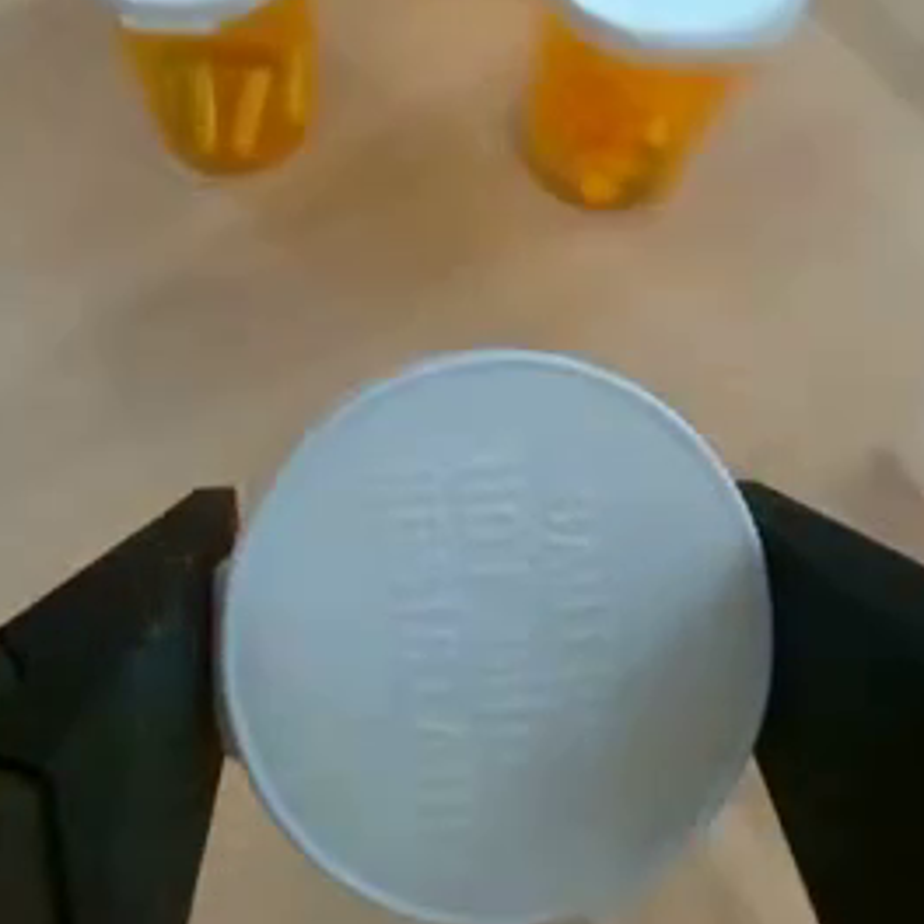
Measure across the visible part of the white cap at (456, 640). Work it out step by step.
True size ≈ 4.4 cm
Edges: (222, 640), (768, 640)
Size in the image = 768 - 222 = 546 px
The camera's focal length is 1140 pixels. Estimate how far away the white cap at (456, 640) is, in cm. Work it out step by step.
Depth = focal length · true size / size in the image = 1140 · 4.4 / 546 = 9.2 cm
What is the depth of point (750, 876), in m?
0.336
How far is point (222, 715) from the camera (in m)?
0.095
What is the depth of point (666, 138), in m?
0.218
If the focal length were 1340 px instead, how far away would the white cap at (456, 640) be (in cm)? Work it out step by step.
Depth = focal length · true size / size in the image = 1340 · 4.4 / 546 = 10.8 cm
